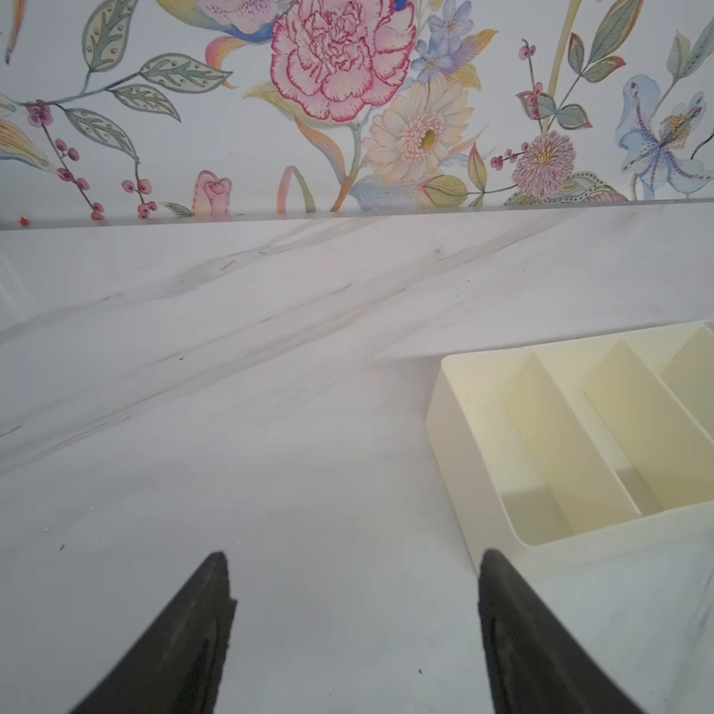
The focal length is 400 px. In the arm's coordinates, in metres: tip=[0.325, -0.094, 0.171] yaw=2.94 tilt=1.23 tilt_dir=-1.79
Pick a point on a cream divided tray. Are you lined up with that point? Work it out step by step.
Cream divided tray: pixel (676, 422)
Going straight down, the gripper lands at: (340, 681)
Gap right in the picture ≈ 0.209 m
Gap up in the picture ≈ 0.112 m
Picture right, in the arm's axes = (cos(yaw), sin(yaw)) = (cos(2.94), sin(2.94)) = (-0.980, 0.200)
Picture up, in the arm's axes = (-sin(yaw), cos(yaw)) = (-0.200, -0.980)
Move = gap right × picture right + gap up × picture up = 0.209 × (-0.980, 0.200) + 0.112 × (-0.200, -0.980) = (-0.227, -0.068) m
New position = tip + move = (0.325, -0.094) + (-0.227, -0.068) = (0.098, -0.162) m
Length of the move = √((-0.227)² + (-0.068)²) = 0.237 m
Lined up (within 0.02 m)? 0.237 ≥ 0.02, so no
